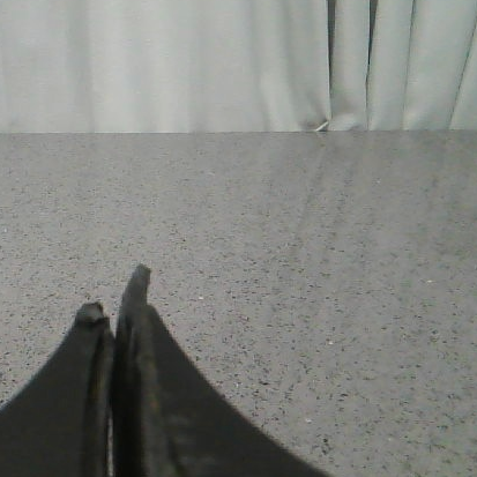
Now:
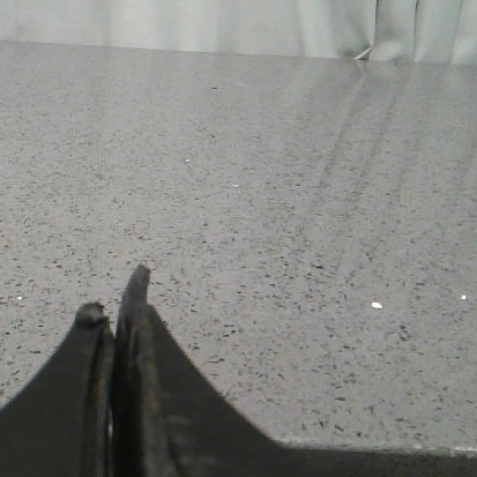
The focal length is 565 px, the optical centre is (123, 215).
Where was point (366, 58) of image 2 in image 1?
[325, 129]
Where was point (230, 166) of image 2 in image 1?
[198, 275]
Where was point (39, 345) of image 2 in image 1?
hidden
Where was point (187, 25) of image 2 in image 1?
[162, 111]
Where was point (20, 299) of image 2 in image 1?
hidden
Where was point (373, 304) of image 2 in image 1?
[305, 419]
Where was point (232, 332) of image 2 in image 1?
hidden
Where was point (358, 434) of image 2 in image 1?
out of view
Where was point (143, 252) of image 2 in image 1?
hidden
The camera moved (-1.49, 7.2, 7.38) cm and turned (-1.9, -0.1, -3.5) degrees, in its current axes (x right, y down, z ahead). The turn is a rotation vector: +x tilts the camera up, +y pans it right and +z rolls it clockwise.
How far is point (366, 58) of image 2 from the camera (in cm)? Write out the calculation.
Same point in image 1: (325, 129)
Lens distortion: small
Corrected for the turn = (325, 129) rotated by (1.9, 0.1, 3.5) degrees = (333, 122)
Shift in y = 122 - 58 = 64 px
Pixels from centre = 122 - 215 = -93 px
Depth = (focal length * move down - pixels from centre * move ahead) / shift = (565 * 7.2 - (-93) * 7.38) / 64 = (4068 - (-686.34)) / 64 = 4754.34 / 64 = 74.3 cm
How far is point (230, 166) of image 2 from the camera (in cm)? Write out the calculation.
Same point in image 1: (198, 275)
Lens distortion: small
Corrected for the turn = (198, 275) rotated by (1.9, 0.1, 3.5) degrees = (196, 261)
Shift in y = 261 - 166 = 95 px
Pixels from centre = 261 - 215 = 46 px
Depth = (focal length * move down - pixels from centre * move ahead) / shift = (565 * 7.2 - 46 * 7.38) / 95 = (4068 - 339.48) / 95 = 3728.52 / 95 = 39.2 cm
